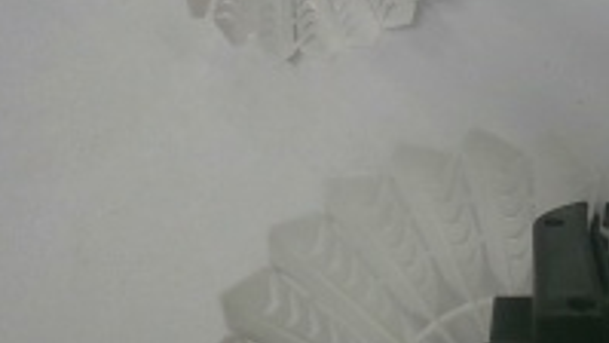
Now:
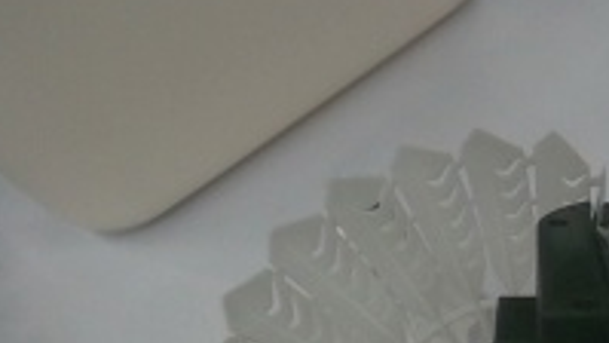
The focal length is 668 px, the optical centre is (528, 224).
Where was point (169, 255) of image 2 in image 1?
out of view
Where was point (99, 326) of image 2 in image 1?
out of view
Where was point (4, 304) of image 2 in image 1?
out of view
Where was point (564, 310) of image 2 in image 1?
on the gripper
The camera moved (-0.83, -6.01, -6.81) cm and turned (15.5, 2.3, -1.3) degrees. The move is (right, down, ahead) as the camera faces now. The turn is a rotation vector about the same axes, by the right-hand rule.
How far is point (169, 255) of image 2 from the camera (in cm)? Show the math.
Same point in image 1: out of view, so can't triangulate
Depth ≈ 29.1 cm
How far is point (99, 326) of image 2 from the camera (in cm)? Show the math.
Same point in image 1: out of view, so can't triangulate
Depth ≈ 27.4 cm
